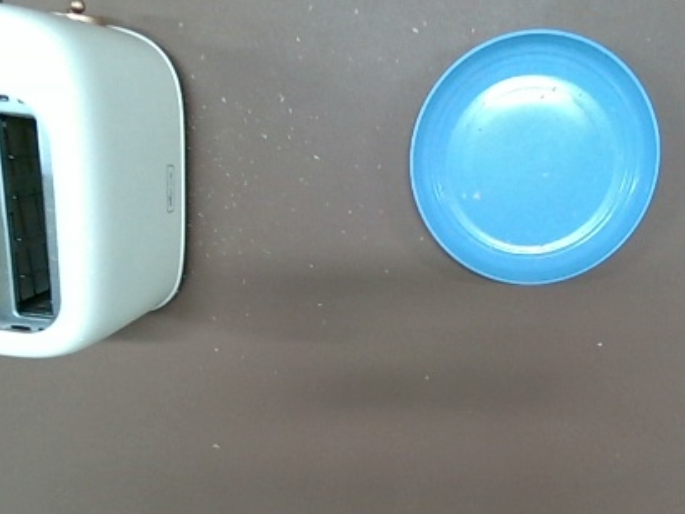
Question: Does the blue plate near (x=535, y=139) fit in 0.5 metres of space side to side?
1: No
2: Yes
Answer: 2

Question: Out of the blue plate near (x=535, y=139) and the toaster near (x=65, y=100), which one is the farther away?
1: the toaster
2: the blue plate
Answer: 2

